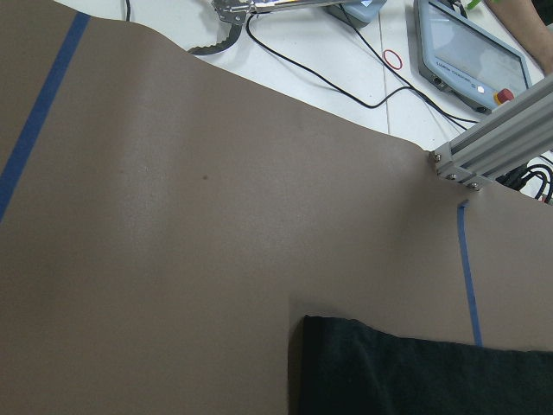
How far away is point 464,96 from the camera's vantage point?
73.1 cm

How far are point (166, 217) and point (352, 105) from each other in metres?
0.399

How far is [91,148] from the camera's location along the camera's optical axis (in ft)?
0.915

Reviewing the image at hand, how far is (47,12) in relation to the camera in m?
0.306

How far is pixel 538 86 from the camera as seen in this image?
348 mm

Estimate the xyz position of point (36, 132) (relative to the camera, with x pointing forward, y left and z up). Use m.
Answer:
(0.266, 0.159, 0.051)

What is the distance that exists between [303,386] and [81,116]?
0.804 ft

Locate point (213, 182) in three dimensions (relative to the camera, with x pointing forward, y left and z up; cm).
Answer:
(31.3, 4.9, 2.1)

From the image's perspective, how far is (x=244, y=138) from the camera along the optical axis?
0.343m

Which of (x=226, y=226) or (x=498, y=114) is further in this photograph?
(x=498, y=114)

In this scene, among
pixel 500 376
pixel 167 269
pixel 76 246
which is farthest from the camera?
pixel 500 376

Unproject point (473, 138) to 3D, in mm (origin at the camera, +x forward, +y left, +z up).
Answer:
(409, -201, 72)

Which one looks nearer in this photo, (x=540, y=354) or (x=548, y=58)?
(x=540, y=354)

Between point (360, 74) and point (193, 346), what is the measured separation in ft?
1.703

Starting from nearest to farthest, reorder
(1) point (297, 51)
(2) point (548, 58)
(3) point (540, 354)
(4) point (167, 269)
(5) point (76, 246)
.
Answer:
(5) point (76, 246), (4) point (167, 269), (3) point (540, 354), (1) point (297, 51), (2) point (548, 58)

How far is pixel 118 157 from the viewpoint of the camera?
0.285 meters

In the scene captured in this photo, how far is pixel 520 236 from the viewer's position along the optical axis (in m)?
0.470

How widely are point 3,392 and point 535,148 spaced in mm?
456

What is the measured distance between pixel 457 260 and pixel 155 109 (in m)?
0.318

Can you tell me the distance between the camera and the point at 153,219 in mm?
279

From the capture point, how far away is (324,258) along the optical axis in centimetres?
33.2

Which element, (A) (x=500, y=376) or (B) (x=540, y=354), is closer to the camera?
(A) (x=500, y=376)

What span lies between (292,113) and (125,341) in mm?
244
